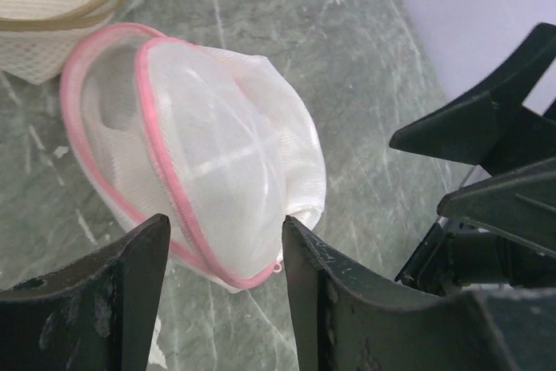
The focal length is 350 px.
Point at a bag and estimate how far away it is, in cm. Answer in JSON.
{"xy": [191, 130], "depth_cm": 16.8}
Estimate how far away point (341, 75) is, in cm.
41.1
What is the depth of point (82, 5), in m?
0.21
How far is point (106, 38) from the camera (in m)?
0.22
